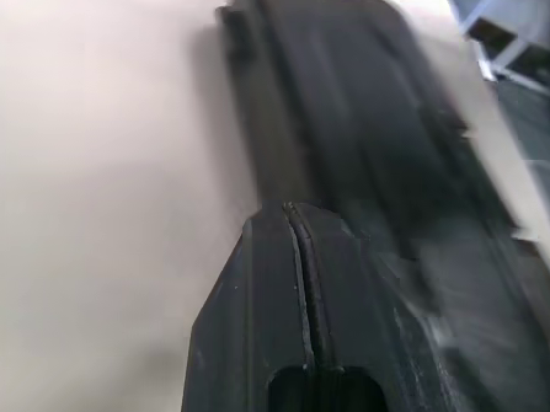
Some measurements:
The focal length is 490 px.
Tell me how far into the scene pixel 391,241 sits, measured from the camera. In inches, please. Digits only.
5.2
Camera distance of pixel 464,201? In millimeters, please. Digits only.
158
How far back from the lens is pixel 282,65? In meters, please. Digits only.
0.156
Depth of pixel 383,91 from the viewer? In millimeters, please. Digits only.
174
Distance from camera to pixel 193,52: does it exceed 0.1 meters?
yes
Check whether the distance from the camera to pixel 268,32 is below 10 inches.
yes
